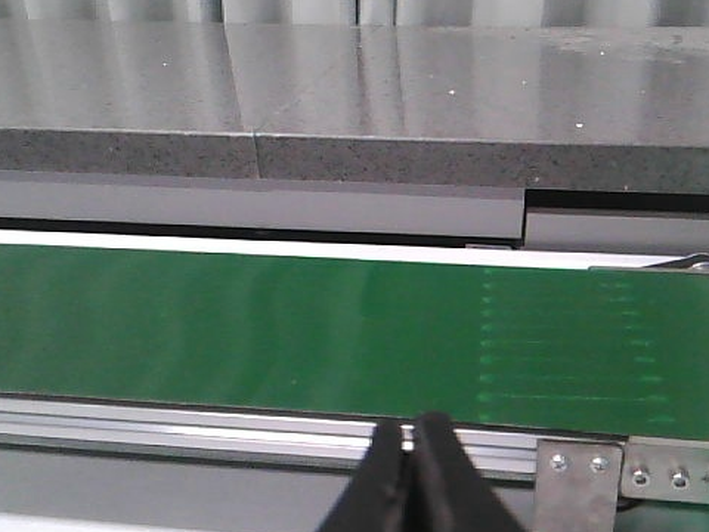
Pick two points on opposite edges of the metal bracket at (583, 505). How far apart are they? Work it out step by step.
Actual size ≈ 3.3 cm
Edges: (534, 502), (615, 508)
Apparent size = √((615 − 534)² + (508 − 502)²) = 81 px
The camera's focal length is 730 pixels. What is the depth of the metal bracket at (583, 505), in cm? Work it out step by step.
Depth = focal length × actual size ÷ apparent size = 730 × 3.3 ÷ 81 = 29.7 cm
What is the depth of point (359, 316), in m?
0.383
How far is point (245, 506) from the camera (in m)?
0.361
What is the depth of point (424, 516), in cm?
8.8
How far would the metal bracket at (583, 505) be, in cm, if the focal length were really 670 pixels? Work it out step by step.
Depth = focal length × actual size ÷ apparent size = 670 × 3.3 ÷ 81 = 27.3 cm
